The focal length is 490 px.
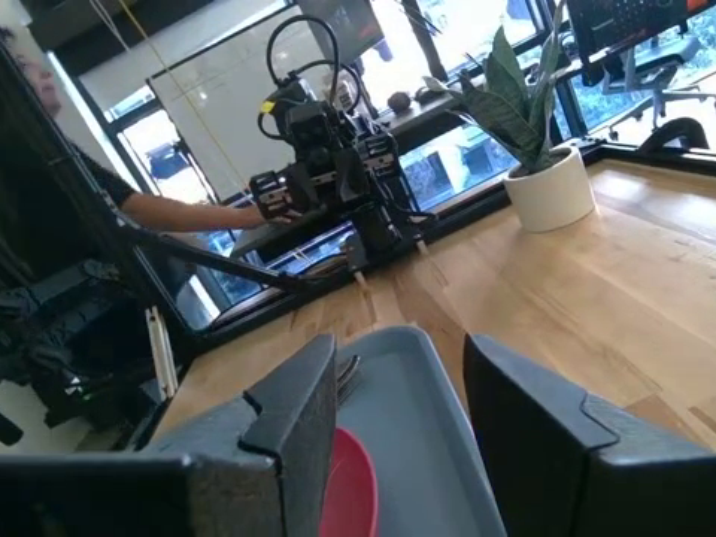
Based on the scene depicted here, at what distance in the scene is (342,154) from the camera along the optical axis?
578 millimetres

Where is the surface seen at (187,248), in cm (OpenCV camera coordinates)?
(-26.2, -3.1, 74.6)

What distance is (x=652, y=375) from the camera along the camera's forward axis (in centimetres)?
32.4

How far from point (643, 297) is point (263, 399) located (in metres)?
0.41

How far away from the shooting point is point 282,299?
0.80 meters

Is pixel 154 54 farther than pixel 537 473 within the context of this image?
Yes

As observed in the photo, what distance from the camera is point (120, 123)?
331.8 cm

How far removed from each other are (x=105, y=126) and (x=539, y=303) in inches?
140.97

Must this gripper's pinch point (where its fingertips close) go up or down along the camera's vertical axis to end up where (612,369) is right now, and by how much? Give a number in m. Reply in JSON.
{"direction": "down", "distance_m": 0.054}

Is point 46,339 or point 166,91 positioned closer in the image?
point 46,339

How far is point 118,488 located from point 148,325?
791 millimetres

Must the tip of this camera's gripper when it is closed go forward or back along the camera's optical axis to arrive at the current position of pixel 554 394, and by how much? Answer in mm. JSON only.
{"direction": "back", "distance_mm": 33}

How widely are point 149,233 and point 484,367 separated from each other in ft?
2.41

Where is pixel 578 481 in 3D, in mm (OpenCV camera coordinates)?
(29, 28, 62)

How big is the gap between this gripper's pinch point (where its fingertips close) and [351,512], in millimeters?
253

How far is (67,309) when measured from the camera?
0.88 m

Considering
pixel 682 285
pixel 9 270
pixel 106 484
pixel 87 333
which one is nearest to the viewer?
pixel 106 484

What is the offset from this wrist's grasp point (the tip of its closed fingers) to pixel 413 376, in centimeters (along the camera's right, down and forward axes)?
(4.0, 8.1, 33.8)

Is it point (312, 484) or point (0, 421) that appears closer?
point (312, 484)

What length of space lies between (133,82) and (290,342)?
322.4 cm

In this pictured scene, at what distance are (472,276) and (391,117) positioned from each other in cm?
87.4

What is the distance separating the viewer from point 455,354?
45.6 centimetres

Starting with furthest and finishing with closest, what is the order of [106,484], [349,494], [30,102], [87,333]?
[87,333] > [30,102] > [349,494] > [106,484]

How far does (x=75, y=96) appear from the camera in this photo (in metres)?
3.20

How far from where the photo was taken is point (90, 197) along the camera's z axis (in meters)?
0.71

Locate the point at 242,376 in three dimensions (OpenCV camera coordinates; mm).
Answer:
(-152, 143, 641)

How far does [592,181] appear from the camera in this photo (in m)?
0.68
